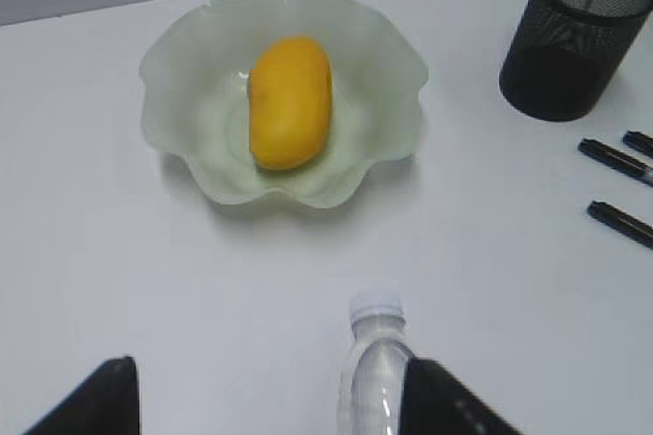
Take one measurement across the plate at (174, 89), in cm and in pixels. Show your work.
True span ≈ 19.8 cm
Opposite edges: (145, 91), (420, 103)
Span in pixels = √((420 - 145)² + (103 - 91)²) = 275 px
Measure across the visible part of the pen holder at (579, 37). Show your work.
True span ≈ 7.6 cm
Opposite edges: (523, 13), (628, 52)
Span in pixels = √((628 - 523)² + (52 - 13)²) = 112 px
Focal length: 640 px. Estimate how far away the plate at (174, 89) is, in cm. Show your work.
Distance = focal length × true span / span in pixels = 640 × 19.8 / 275 = 46.1 cm
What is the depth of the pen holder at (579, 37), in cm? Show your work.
Distance = focal length × true span / span in pixels = 640 × 7.6 / 112 = 43.4 cm
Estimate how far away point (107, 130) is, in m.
0.519
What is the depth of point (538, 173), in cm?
48.0
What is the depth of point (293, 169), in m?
0.485
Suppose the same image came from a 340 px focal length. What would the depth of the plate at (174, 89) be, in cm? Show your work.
Distance = focal length × true span / span in pixels = 340 × 19.8 / 275 = 24.5 cm
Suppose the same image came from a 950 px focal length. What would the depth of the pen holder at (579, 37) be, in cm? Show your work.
Distance = focal length × true span / span in pixels = 950 × 7.6 / 112 = 64.5 cm
